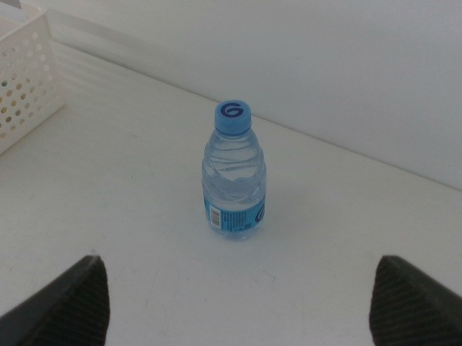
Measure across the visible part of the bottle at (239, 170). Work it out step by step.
Actual size ≈ 6.1 cm
Edges: (202, 170), (265, 170)
Size in the image = 265 - 202 = 63 px
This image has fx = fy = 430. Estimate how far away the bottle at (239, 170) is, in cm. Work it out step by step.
Depth = focal length · actual size / size in the image = 430 · 6.1 / 63 = 41.6 cm
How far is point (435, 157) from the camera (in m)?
0.532
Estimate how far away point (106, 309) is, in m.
0.117
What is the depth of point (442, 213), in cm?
51.4
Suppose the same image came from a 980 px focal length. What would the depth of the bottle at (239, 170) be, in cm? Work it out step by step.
Depth = focal length · actual size / size in the image = 980 · 6.1 / 63 = 94.9 cm
